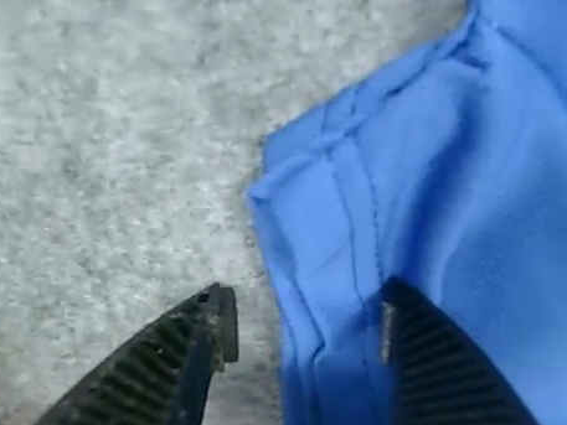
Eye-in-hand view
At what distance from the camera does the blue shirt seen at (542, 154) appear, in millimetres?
Depth: 104 millimetres.
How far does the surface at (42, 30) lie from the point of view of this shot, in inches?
That's 3.8 inches.
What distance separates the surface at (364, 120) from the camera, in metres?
Somewhere near 0.102 metres.
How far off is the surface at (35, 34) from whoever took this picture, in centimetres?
The camera is 9.7 centimetres from the surface at (35, 34).
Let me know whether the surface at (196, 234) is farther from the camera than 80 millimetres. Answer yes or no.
Yes
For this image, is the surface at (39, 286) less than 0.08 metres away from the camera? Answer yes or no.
No
